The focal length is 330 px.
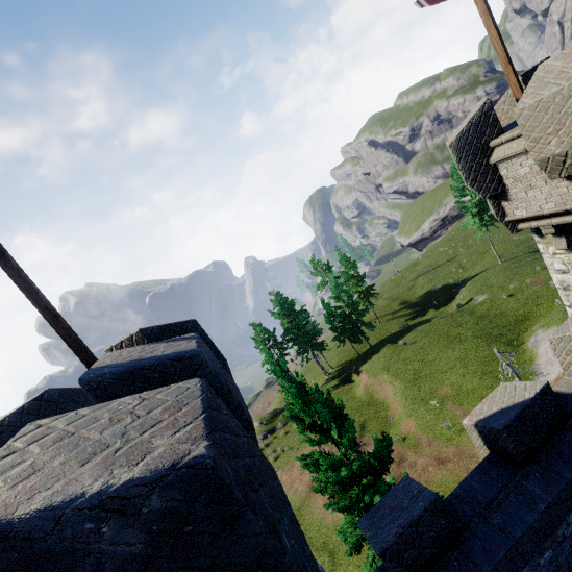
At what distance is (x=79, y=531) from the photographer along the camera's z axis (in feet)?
4.93

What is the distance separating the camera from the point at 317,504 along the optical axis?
26426mm

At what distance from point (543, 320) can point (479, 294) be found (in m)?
11.1

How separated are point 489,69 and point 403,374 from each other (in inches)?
3248

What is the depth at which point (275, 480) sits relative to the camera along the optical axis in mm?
2721

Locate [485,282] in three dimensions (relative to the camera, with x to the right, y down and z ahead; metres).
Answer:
(23.51, -0.29, 38.62)

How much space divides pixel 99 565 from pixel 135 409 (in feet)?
3.32

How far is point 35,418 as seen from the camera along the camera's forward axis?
6147 mm

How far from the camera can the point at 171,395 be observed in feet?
8.54

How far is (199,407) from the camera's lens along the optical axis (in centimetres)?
224

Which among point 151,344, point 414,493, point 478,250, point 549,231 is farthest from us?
point 478,250

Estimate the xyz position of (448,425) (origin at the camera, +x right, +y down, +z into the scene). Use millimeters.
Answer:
(11757, 10120, 23456)

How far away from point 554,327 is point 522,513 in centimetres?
2298

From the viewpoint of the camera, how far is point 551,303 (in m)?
28.3

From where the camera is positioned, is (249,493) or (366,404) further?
(366,404)

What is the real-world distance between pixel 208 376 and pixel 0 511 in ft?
8.57

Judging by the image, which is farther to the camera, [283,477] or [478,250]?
[478,250]

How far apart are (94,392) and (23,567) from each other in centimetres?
252

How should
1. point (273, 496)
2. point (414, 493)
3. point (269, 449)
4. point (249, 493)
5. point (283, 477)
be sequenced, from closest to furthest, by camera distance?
point (249, 493) < point (273, 496) < point (414, 493) < point (283, 477) < point (269, 449)

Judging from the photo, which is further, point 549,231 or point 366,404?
point 366,404

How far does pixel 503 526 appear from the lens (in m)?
5.29

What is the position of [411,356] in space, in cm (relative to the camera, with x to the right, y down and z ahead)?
(1257, 716, 3286)

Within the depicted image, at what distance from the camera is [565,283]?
942cm
